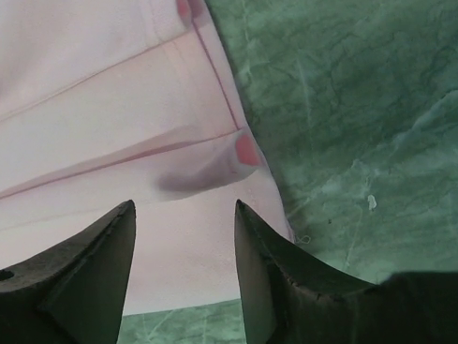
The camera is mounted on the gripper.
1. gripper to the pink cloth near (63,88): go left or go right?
Left
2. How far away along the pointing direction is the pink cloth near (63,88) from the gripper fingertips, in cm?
Approx. 6.7cm
